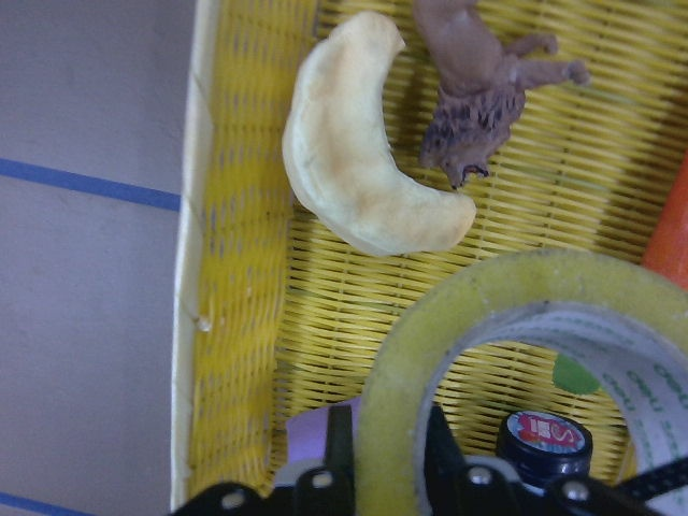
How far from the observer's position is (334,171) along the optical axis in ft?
0.733

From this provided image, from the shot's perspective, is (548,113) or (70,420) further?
(70,420)

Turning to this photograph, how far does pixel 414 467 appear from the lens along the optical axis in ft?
0.400

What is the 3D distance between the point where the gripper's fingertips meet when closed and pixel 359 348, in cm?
13.0

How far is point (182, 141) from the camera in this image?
277 mm

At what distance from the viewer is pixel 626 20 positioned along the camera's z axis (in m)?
0.239

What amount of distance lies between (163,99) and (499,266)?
0.707 feet

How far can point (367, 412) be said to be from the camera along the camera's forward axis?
0.127 meters

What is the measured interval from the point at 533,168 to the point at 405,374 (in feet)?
0.573

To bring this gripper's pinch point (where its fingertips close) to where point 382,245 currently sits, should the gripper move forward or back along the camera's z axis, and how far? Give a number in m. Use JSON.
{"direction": "forward", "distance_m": 0.076}

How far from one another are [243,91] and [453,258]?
13.9cm

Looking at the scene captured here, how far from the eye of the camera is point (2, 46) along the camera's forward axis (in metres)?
0.272

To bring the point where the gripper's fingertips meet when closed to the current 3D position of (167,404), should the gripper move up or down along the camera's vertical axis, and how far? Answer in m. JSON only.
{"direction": "down", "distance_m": 0.036}

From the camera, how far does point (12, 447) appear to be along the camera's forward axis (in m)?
0.343

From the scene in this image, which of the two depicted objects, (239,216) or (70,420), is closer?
(239,216)

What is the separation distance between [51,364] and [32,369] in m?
0.014

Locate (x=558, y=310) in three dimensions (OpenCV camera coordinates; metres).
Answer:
(0.057, 0.013, 0.132)

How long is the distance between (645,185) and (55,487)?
1.382ft

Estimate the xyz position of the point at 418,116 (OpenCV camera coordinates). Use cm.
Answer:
(3.8, -7.4, 25.7)

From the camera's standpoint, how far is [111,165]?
0.285 meters

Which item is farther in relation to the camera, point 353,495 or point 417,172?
point 417,172

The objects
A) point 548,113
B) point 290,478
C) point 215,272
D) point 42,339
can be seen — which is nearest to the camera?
point 290,478

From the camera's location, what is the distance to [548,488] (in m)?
0.108

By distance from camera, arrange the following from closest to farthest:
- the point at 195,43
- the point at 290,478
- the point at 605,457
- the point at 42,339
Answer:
the point at 290,478, the point at 195,43, the point at 605,457, the point at 42,339

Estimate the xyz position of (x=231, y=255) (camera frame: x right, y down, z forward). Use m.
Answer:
(-0.054, -0.002, 0.239)

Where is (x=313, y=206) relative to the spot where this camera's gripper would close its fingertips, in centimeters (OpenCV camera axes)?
(-2.7, -8.2, 6.7)
